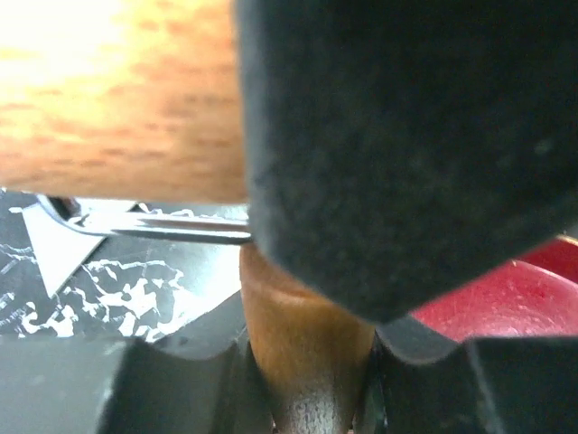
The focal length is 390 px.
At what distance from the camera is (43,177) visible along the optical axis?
49mm

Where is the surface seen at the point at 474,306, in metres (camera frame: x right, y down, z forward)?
(0.099, 0.048, 0.199)

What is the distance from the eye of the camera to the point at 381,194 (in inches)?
0.96

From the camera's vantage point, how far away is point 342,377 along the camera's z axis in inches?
3.01

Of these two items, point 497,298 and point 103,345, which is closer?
point 103,345

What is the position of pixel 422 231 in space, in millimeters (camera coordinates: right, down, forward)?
(9, 1, 25)

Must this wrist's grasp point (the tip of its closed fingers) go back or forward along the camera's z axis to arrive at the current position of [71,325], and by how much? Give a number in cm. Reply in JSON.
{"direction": "forward", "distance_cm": 10.9}

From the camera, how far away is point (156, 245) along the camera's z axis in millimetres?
268

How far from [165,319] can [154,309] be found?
1.1 cm

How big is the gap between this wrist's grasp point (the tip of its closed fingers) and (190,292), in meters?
0.124

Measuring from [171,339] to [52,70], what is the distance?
2.02 inches

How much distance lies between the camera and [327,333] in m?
0.067

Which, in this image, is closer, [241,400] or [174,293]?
[241,400]

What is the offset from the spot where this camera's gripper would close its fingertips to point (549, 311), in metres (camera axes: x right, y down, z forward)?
(0.125, 0.029, 0.040)

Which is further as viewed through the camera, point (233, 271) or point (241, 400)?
point (233, 271)

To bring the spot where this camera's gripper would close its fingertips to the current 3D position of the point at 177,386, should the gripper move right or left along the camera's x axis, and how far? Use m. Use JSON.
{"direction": "left", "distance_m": 0.022}

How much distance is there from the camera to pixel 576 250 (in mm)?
179

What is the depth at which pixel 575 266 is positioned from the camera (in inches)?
7.24

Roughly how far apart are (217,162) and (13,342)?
2.5 centimetres

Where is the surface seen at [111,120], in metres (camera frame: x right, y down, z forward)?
(-0.019, -0.010, 0.043)

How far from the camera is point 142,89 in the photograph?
0.135 feet

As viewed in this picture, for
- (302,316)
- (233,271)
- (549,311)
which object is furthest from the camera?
(233,271)

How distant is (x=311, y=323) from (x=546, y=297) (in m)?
0.183

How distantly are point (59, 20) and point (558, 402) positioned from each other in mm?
56

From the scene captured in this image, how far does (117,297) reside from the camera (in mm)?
259

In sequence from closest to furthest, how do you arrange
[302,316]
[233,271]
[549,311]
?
[302,316] < [549,311] < [233,271]

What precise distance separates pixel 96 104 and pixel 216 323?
0.056 m
